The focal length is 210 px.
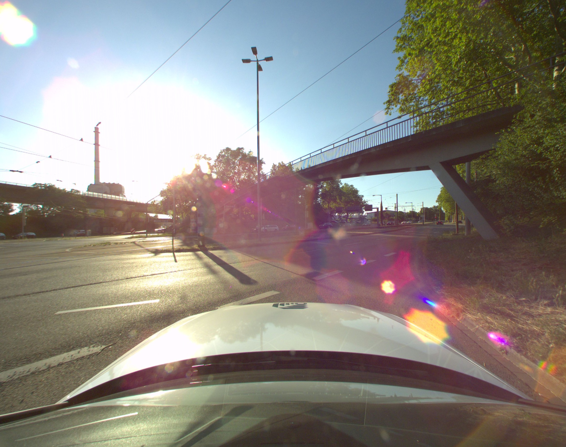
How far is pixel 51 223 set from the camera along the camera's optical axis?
213ft

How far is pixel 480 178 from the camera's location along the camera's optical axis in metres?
8.25

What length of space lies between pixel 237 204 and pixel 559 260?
133ft

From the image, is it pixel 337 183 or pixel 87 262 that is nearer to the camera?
pixel 87 262

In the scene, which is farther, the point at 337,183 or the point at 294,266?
the point at 337,183

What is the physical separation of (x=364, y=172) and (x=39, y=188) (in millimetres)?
94885

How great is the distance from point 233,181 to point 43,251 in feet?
142

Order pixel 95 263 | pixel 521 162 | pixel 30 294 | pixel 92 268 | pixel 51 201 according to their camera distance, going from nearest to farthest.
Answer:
pixel 30 294, pixel 521 162, pixel 92 268, pixel 95 263, pixel 51 201

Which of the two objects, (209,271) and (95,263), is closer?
(209,271)

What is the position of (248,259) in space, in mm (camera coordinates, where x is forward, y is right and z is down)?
(9302, -1692, 1613)

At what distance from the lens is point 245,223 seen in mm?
57460

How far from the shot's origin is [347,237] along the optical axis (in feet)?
71.3

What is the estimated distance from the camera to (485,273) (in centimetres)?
502

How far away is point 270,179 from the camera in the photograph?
2387 cm

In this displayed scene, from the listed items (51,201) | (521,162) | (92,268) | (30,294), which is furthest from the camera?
(51,201)

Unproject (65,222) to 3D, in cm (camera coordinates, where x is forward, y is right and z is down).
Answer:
(6710, -7004, 2)

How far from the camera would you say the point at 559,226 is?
19.0 ft

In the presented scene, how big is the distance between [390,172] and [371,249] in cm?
578

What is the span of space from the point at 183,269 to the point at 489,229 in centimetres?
1272

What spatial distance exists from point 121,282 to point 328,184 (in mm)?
76467

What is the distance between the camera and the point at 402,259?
368 inches

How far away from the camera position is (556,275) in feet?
13.5

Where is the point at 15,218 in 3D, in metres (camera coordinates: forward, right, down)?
(55.07, -70.65, -0.89)
